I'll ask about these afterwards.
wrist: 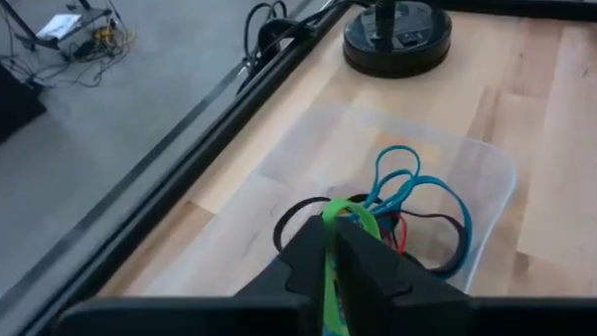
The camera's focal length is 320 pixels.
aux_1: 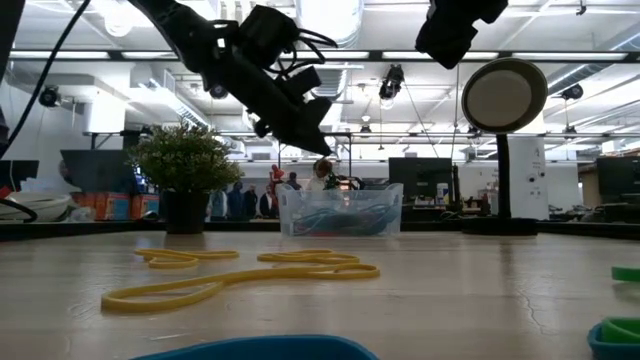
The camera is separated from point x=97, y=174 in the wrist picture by one hundred sixty-seven centimetres.
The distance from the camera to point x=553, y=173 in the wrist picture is twenty-six centimetres.
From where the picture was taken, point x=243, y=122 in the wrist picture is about thirty-six centimetres away.
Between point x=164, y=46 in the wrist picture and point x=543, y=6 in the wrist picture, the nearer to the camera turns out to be point x=543, y=6 in the wrist picture.
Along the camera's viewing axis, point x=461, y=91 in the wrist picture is thirty-three centimetres out.
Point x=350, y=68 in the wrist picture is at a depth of thirty-nine centimetres.
